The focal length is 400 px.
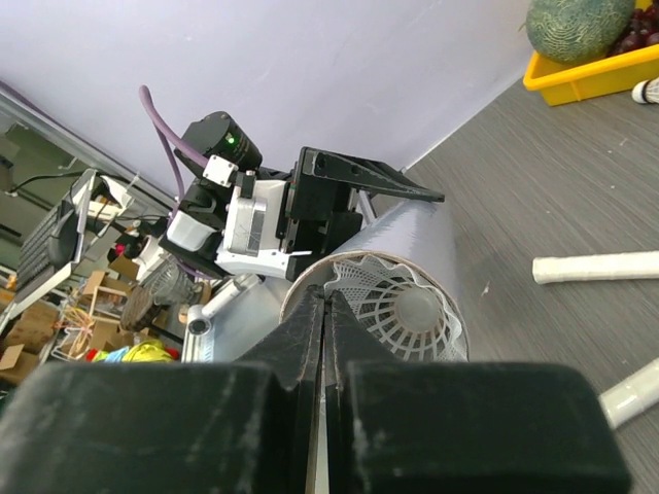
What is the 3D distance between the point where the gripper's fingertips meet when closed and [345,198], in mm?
246

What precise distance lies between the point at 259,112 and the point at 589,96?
520mm

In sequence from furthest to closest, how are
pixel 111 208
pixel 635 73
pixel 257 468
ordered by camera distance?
1. pixel 111 208
2. pixel 635 73
3. pixel 257 468

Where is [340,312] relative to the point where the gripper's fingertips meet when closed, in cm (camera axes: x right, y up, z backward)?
(0.5, -0.1, 3.6)

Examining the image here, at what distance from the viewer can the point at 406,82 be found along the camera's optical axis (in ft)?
2.405

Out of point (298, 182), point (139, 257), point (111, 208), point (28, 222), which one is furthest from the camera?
point (28, 222)

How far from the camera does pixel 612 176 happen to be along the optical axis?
0.474 m

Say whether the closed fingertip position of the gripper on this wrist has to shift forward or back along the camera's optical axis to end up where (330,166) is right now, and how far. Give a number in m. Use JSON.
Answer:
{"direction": "forward", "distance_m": 0.177}

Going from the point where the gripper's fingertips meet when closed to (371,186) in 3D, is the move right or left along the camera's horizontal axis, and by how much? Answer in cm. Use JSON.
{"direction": "right", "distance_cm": 3.7}

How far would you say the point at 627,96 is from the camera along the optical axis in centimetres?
51.5

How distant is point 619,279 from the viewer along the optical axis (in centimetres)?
40.8

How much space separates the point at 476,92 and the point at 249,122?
1.415 feet

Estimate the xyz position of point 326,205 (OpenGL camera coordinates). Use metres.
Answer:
(-0.004, 0.037, -0.358)

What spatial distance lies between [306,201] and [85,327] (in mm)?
2961

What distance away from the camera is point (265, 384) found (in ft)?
0.132

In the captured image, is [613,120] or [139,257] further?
[139,257]

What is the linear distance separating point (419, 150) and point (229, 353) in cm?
57.8

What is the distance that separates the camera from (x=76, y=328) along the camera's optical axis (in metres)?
2.805

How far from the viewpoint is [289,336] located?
0.095 metres

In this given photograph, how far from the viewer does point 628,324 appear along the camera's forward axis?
385mm

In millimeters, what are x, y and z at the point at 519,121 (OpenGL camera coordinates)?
(294, 195, -625)

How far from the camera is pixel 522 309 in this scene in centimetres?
46.6

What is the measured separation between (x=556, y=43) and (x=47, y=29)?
2.375 ft

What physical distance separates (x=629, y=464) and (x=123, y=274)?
3260mm

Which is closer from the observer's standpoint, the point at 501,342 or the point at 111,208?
the point at 501,342

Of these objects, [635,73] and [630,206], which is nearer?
[630,206]

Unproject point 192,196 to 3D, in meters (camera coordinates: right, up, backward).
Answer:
(-0.152, 0.055, -0.440)
